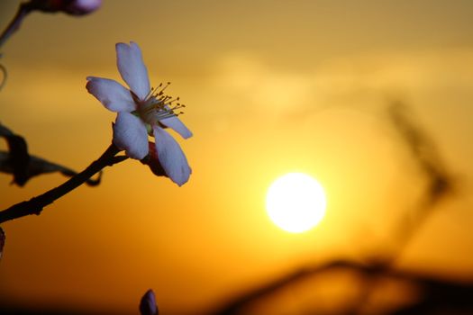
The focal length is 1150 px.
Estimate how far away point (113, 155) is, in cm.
27.2
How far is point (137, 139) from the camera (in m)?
0.266
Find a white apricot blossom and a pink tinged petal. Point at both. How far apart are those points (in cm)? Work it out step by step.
White apricot blossom: at (143, 113), depth ≈ 30.0 cm
Pink tinged petal: at (171, 157), depth ≈ 27.4 cm
Offset across the image ≈ 1.4 cm
Depth offset = 30.0 - 27.4 = 2.6 cm
Distance = sqrt(offset across the image^2 + depth offset^2) = sqrt(1.4^2 + 2.6^2) = 3.0 cm
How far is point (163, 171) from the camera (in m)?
0.269
